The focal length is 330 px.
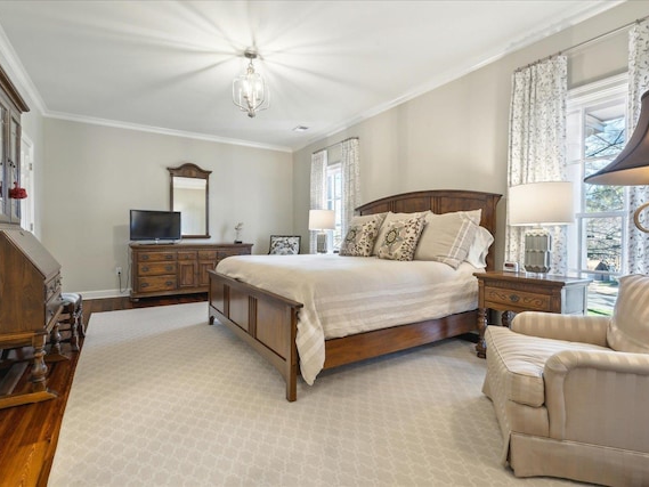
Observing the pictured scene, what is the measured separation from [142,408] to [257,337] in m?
0.88

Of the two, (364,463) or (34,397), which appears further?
(34,397)

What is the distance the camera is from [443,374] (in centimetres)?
249

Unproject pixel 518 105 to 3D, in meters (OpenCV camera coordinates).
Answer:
(1.75, -1.25, 3.02)

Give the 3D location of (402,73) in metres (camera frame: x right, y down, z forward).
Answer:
(0.86, -1.89, 3.72)

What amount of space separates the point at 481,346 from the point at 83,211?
19.3 ft

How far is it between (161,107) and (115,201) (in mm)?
1834

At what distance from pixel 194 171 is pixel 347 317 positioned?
490 centimetres

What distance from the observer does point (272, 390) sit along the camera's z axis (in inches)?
87.9

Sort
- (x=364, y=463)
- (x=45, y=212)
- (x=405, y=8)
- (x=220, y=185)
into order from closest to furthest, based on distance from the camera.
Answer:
1. (x=364, y=463)
2. (x=405, y=8)
3. (x=45, y=212)
4. (x=220, y=185)

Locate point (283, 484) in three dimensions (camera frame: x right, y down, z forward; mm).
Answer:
(-172, 1006, 1394)

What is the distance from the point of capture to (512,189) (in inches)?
106

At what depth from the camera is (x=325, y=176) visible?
5.91m

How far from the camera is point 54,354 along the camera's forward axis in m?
2.78

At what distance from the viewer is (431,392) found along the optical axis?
2.21 meters

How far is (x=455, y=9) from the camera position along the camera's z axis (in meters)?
2.64

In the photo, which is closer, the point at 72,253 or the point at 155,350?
the point at 155,350

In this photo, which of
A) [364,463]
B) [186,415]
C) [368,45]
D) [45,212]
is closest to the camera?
[364,463]

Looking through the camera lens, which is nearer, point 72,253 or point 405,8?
point 405,8

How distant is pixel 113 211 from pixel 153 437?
4.85 metres

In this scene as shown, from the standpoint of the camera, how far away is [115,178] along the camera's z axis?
550 centimetres

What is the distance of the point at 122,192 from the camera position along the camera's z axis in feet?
18.2

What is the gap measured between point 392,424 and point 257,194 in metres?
5.58
